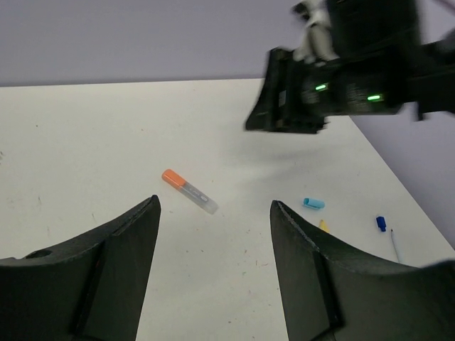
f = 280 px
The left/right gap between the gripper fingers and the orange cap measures 10.3 cm to the left.
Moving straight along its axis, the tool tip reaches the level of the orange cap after 24.1 cm.
